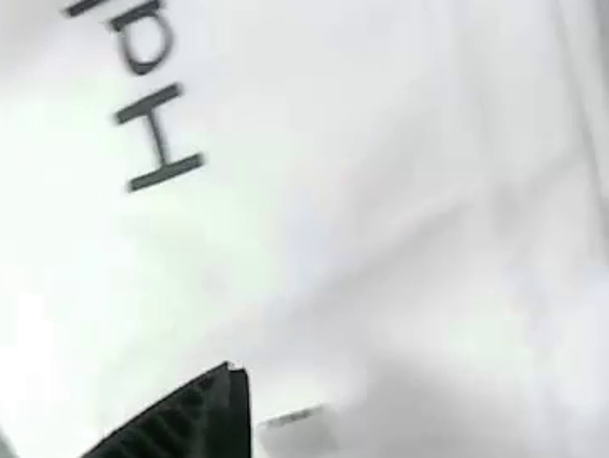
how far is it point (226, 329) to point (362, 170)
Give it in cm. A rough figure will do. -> 4
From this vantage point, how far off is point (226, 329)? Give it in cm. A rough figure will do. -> 16
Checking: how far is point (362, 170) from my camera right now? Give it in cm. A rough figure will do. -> 15
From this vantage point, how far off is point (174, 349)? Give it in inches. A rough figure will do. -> 6
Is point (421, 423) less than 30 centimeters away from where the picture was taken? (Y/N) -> Y
